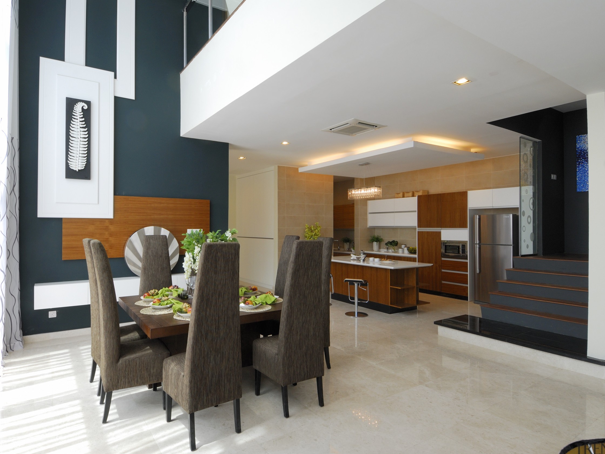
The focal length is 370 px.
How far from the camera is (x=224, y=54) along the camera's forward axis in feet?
13.1

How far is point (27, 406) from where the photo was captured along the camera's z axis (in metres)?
2.73

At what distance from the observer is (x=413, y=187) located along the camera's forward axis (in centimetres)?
833

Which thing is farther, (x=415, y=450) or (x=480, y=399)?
(x=480, y=399)

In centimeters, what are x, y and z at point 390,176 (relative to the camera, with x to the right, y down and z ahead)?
(208, -122, 887)

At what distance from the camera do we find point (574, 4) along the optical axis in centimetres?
207

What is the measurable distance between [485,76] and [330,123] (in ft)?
6.16

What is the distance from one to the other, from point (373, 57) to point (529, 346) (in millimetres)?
3280

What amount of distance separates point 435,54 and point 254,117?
7.30ft

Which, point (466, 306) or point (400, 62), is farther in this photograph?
point (466, 306)

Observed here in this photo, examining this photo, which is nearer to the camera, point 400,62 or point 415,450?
point 415,450

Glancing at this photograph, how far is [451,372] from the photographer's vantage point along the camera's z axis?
11.6 feet

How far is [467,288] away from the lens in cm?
700

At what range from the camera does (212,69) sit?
4294mm

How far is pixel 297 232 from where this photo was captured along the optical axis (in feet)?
26.5

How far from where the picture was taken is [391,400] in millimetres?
2911

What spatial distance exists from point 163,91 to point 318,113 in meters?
2.42

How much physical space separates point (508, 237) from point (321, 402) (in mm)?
5102

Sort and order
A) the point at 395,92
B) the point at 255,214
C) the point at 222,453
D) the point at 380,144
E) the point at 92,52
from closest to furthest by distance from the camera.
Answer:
the point at 222,453 < the point at 395,92 < the point at 92,52 < the point at 380,144 < the point at 255,214

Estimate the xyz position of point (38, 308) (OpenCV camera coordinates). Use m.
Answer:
(-3.08, 0.95, 4.13)

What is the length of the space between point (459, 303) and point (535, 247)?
1855 mm

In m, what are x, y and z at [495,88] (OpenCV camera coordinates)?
(1.84, -1.32, 3.59)

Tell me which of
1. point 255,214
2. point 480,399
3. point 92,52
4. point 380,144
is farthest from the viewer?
point 255,214
